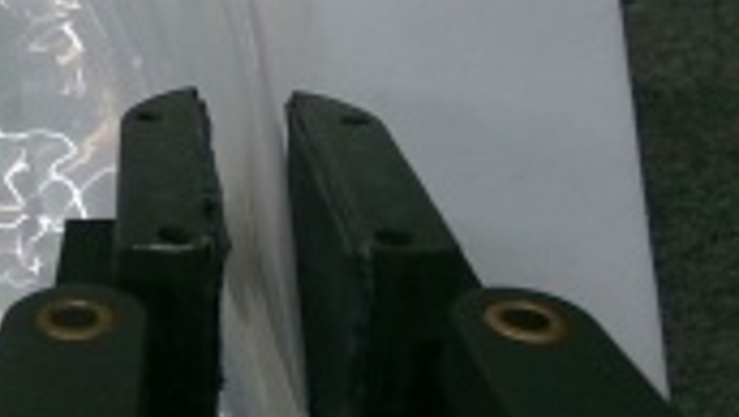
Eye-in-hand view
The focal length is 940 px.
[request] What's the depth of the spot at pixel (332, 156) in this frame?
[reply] 9.2 centimetres
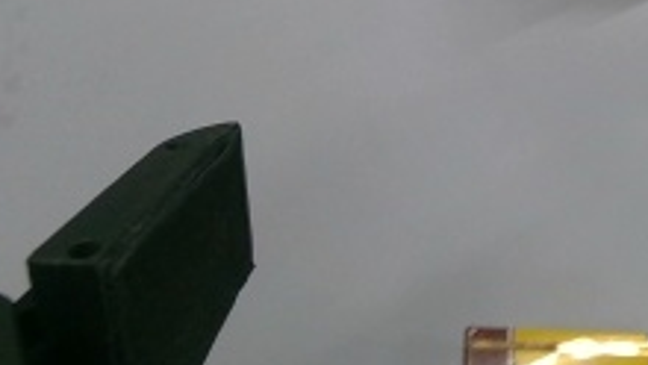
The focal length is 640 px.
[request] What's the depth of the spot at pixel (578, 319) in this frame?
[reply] 18.5 centimetres
